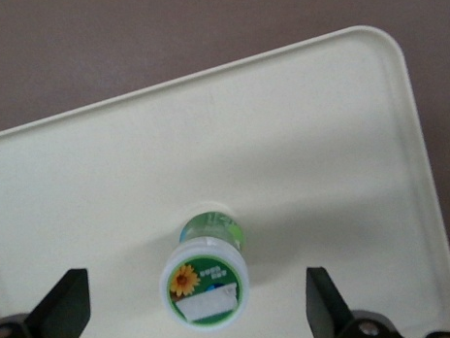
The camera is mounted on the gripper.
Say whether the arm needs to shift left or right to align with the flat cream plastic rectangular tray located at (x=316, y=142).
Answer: right
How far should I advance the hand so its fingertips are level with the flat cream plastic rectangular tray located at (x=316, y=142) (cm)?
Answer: about 14.7 cm
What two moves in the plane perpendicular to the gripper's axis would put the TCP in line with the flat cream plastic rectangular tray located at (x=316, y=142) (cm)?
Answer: right by 8.3 cm and up by 3.5 cm
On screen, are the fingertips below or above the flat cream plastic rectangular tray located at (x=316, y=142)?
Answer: below
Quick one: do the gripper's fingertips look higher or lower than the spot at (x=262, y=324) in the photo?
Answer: higher
